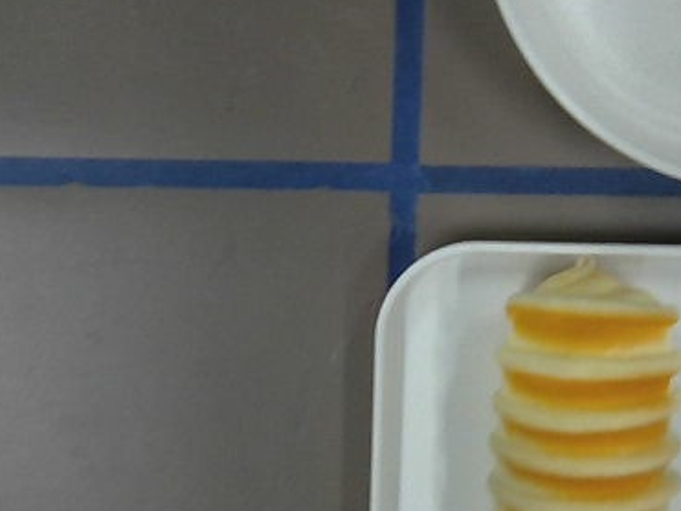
* **depth at pixel (2, 197):** 31 cm
* **pixel (189, 306) to pixel (355, 164) dist:** 8 cm
* **pixel (134, 315) z-depth:** 31 cm
* **pixel (362, 374) depth (from camera):** 32 cm
* **pixel (33, 212) range from camera:** 31 cm
* **est. distance pixel (2, 197) to pixel (553, 234):** 19 cm
* **pixel (355, 164) observed depth:** 30 cm
* **pixel (553, 234) depth (from camera):** 30 cm
